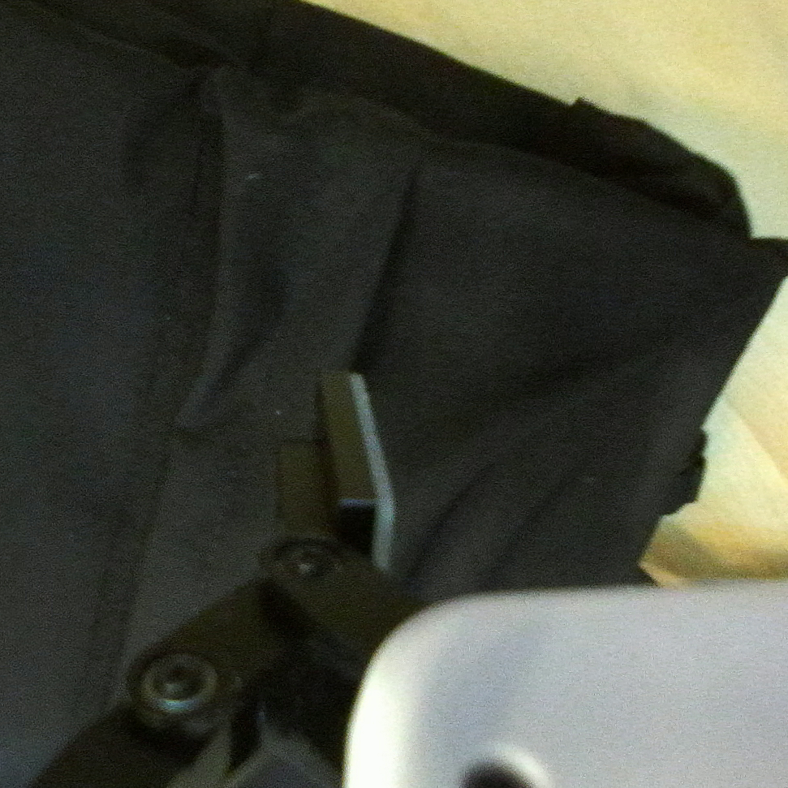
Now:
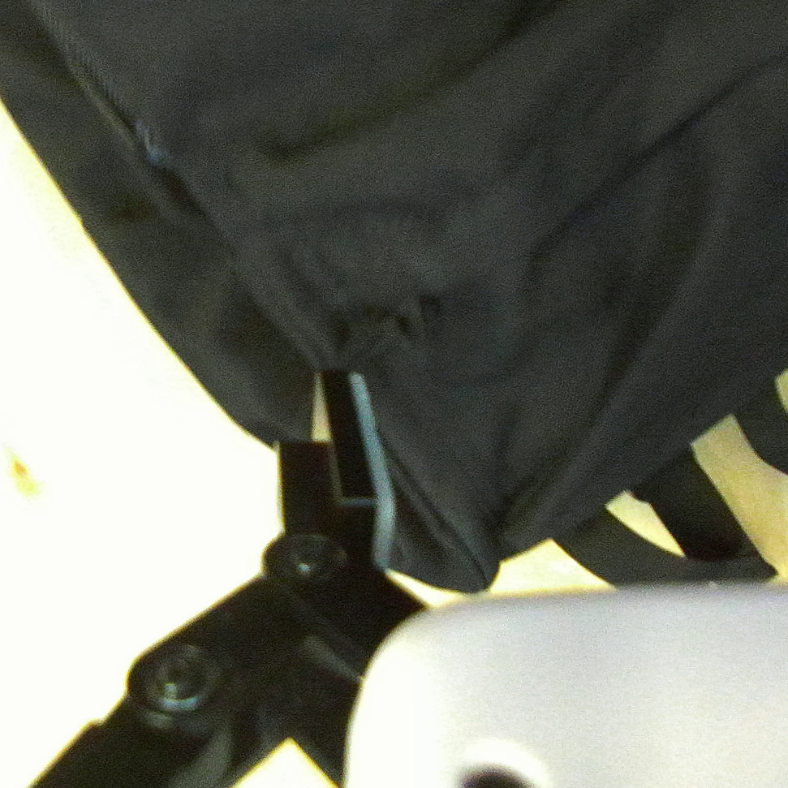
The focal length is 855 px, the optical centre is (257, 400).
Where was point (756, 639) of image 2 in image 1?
on the gripper
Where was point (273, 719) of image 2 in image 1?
on the gripper
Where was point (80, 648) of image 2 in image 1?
out of view
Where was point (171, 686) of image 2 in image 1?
on the gripper
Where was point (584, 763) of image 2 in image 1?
on the gripper
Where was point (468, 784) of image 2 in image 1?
on the gripper
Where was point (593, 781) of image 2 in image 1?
on the gripper
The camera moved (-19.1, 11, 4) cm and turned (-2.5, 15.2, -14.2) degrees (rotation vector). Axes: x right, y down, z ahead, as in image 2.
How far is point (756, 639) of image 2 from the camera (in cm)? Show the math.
Same point in image 1: it moves with the camera, so can't triangulate
Estimated depth ≈ 7.5 cm
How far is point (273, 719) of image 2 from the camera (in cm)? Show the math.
Same point in image 1: it moves with the camera, so can't triangulate
Estimated depth ≈ 10.2 cm
